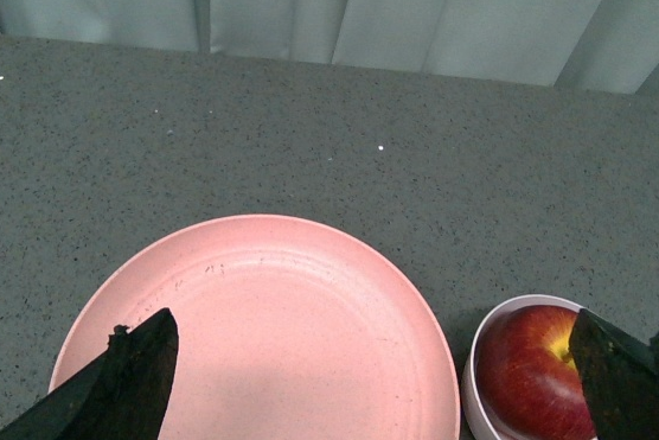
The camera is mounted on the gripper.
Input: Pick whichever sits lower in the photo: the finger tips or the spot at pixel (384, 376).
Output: the spot at pixel (384, 376)
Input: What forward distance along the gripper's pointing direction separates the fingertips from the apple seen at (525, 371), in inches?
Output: 4.1
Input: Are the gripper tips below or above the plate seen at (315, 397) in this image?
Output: above
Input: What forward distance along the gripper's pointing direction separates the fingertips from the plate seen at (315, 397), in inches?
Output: 4.7
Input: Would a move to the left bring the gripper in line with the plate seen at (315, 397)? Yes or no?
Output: yes
